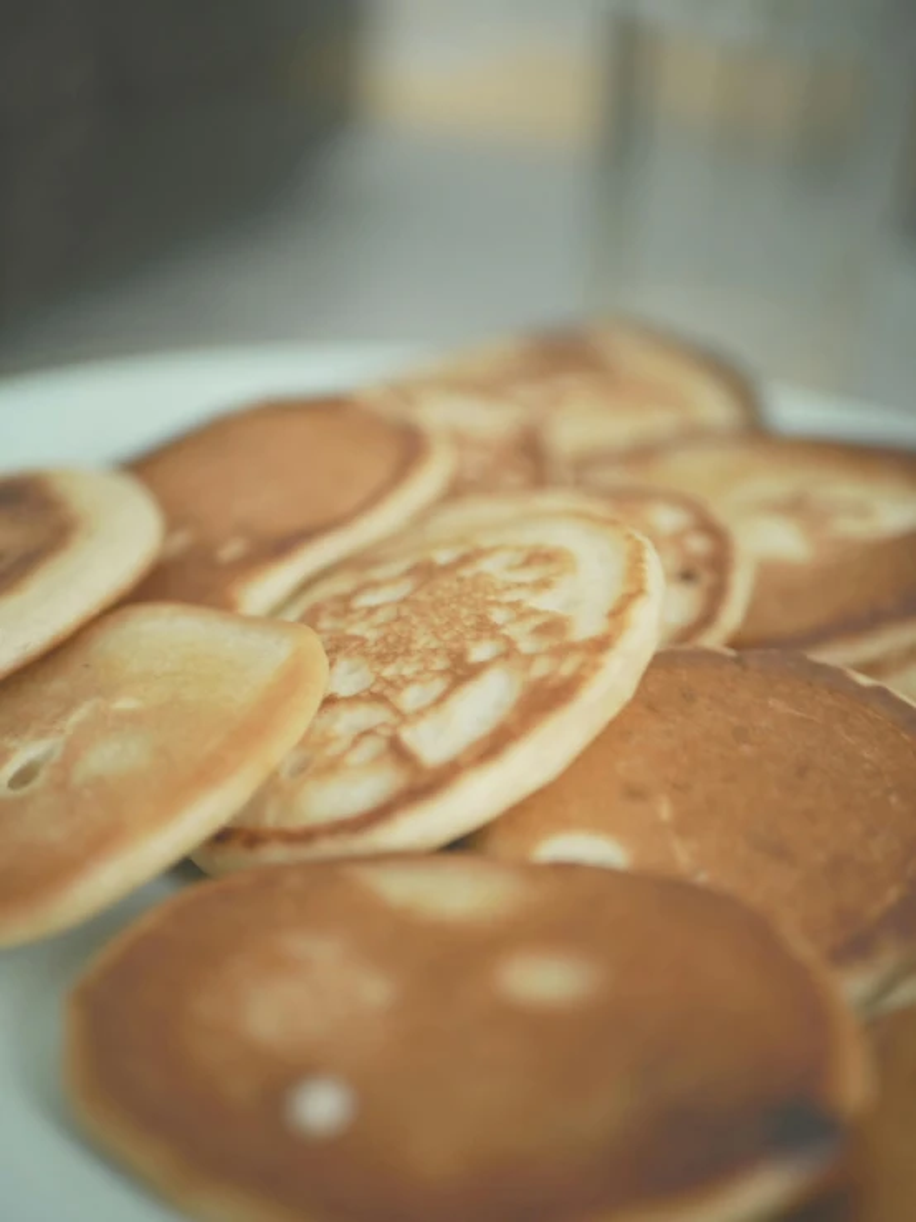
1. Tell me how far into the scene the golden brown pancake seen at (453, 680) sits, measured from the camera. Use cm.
~31.1 cm.
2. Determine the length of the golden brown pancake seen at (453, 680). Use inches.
~3.1 in.
